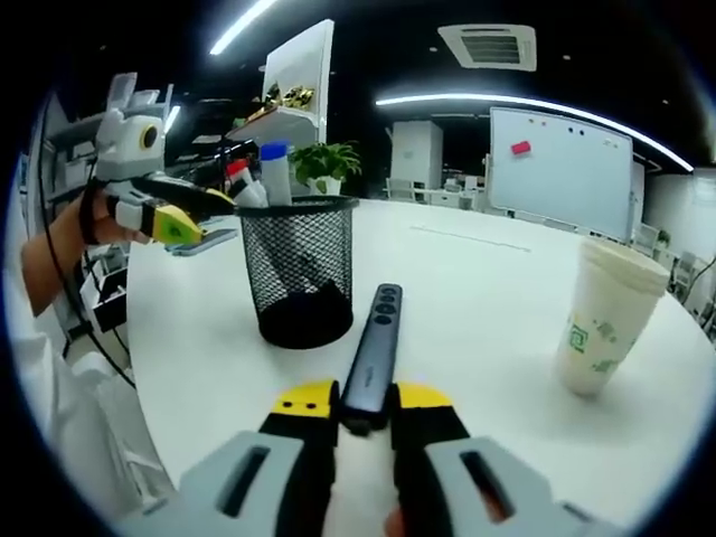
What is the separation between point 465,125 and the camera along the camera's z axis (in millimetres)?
4533

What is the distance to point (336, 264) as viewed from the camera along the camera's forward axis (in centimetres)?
15.0

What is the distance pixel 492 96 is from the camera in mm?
2701

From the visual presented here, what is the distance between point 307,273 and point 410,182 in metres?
3.455

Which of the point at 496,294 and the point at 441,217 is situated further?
the point at 441,217

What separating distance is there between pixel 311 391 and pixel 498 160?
4.514 feet

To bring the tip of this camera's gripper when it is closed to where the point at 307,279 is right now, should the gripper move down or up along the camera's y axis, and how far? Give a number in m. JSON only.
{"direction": "up", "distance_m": 0.049}

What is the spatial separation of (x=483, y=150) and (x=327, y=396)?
6.005 metres

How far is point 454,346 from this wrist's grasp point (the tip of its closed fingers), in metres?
0.063

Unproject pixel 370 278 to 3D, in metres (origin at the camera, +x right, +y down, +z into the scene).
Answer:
(0.003, 0.011, 0.281)

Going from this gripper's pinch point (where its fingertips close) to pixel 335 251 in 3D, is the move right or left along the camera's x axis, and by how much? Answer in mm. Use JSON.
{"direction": "left", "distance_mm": 32}

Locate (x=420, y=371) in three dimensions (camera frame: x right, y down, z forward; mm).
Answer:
(33, 66, 138)

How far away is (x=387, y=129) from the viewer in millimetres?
5121

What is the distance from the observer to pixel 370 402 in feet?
0.338

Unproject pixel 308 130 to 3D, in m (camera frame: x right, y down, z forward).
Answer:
(-0.368, -0.844, 1.224)

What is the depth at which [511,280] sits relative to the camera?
28.0 centimetres

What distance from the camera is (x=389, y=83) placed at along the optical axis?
3002 mm

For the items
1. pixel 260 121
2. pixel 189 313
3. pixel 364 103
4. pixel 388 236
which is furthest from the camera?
pixel 364 103

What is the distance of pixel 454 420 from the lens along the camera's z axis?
6.6 cm

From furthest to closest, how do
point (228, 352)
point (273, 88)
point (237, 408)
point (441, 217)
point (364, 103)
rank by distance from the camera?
1. point (364, 103)
2. point (273, 88)
3. point (441, 217)
4. point (228, 352)
5. point (237, 408)

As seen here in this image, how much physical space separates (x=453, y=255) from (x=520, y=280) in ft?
0.414

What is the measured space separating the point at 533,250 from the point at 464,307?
14.44 inches

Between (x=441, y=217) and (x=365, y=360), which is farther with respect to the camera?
(x=441, y=217)

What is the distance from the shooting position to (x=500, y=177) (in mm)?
1078

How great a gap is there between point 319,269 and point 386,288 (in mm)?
89

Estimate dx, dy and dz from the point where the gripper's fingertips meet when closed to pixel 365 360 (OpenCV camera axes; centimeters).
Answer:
(-1.3, -0.3, 0.1)

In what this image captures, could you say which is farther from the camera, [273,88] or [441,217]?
[273,88]
